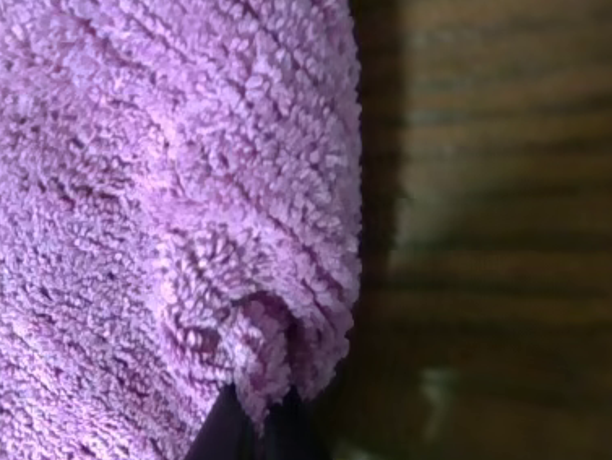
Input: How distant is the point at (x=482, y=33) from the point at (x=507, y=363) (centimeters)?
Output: 4.9 cm or so.
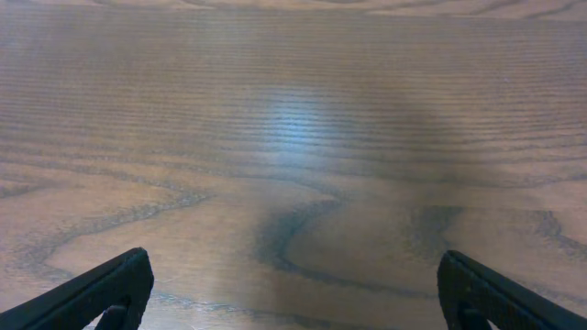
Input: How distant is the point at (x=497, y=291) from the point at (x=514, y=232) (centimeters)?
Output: 14.0 cm or so.
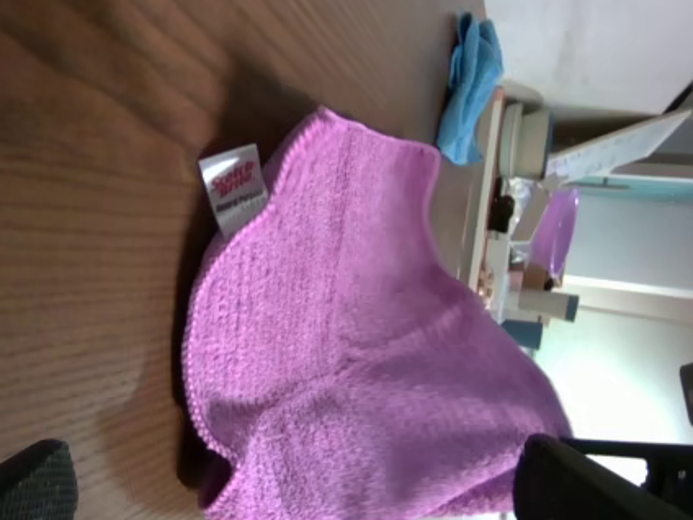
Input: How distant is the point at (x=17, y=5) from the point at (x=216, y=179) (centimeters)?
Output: 8.2 cm or so.
